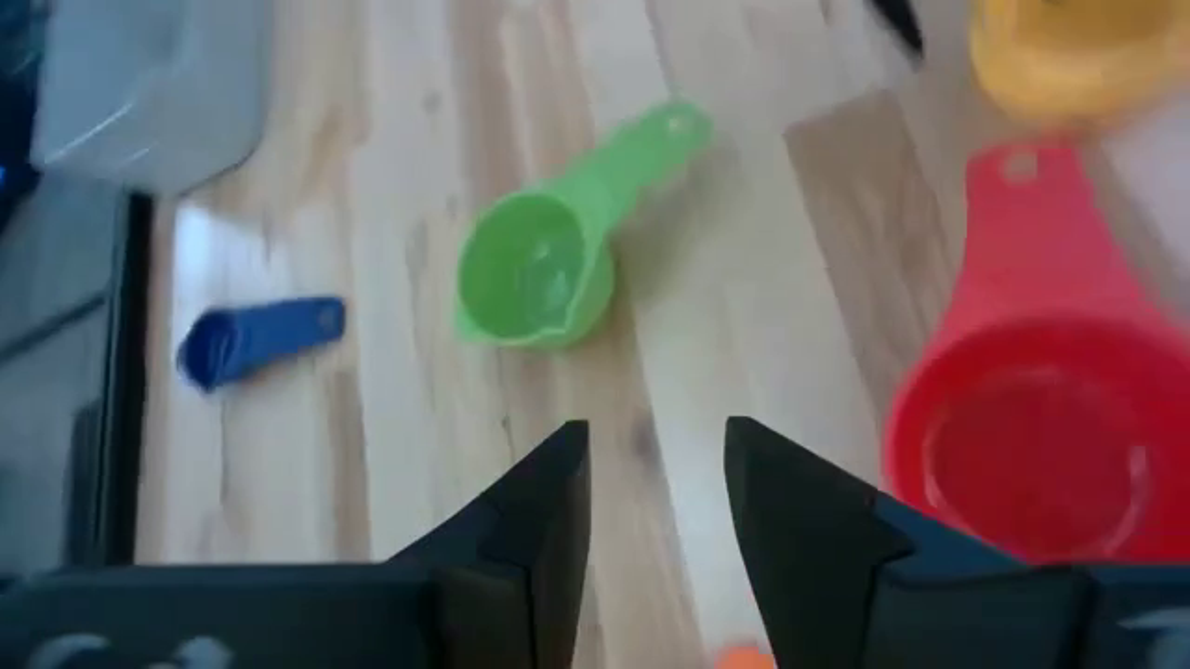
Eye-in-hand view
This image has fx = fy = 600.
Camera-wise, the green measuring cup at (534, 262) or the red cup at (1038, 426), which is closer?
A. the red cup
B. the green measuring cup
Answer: A
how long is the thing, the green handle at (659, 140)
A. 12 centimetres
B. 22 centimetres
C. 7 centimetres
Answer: C
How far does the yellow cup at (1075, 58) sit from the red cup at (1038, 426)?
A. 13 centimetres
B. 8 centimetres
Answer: A
